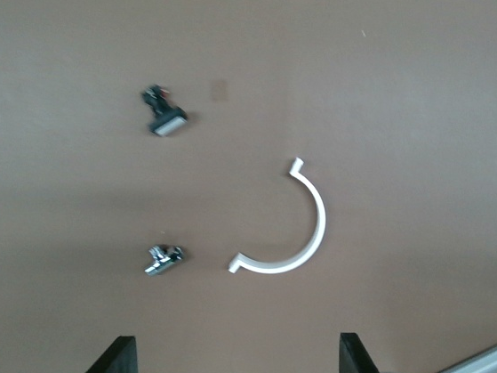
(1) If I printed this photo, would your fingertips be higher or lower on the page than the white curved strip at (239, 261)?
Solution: Lower
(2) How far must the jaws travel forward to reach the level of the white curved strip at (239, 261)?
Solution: 34.5 centimeters
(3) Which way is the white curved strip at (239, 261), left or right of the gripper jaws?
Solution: Left
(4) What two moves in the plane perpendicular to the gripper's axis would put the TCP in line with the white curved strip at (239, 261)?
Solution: Left by 2.3 centimeters, down by 4.1 centimeters
